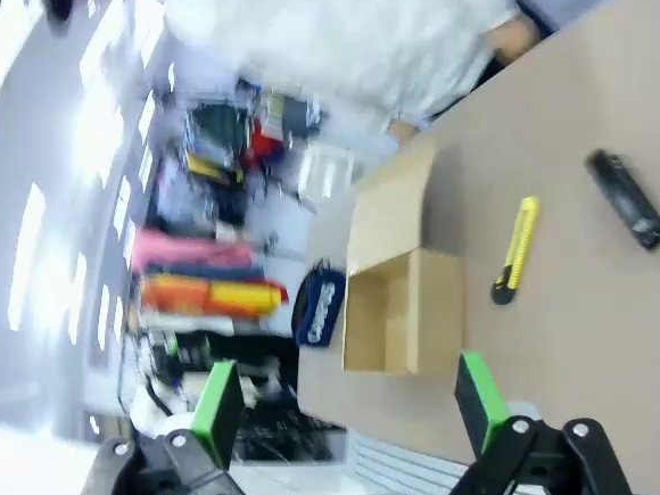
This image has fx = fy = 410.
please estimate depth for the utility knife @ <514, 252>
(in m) It's 0.514 m away.
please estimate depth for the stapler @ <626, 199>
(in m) It's 0.329 m away.
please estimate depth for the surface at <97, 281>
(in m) It's 5.687 m away.
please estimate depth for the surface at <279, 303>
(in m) It's 2.178 m away.
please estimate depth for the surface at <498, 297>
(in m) It's 0.521 m away.
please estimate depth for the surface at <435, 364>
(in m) It's 0.557 m away.
